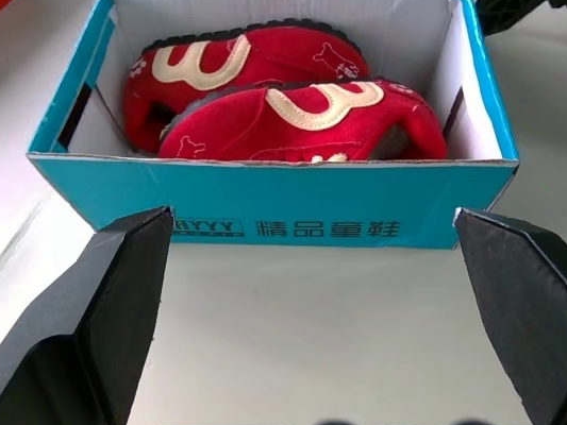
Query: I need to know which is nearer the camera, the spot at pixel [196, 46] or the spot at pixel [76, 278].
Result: spot at pixel [76, 278]
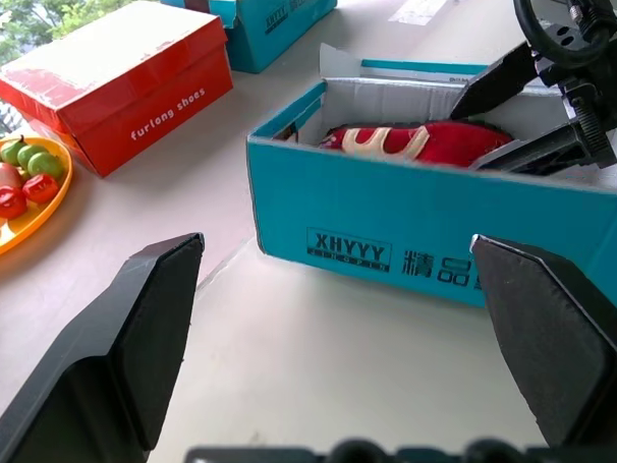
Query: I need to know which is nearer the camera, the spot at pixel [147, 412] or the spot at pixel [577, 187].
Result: spot at pixel [147, 412]
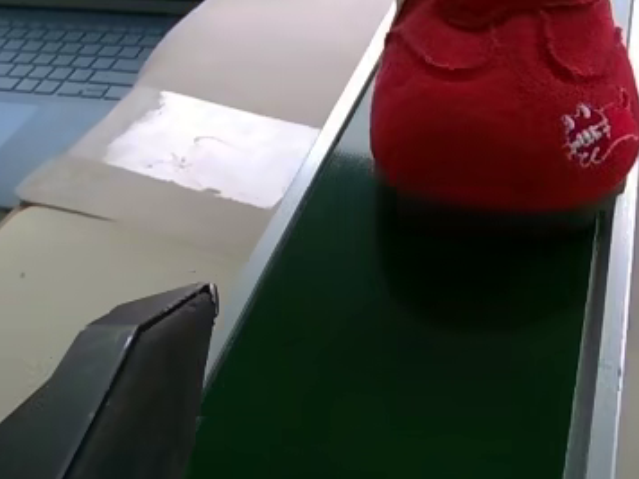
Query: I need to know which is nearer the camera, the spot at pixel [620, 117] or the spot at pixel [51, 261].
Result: spot at pixel [620, 117]
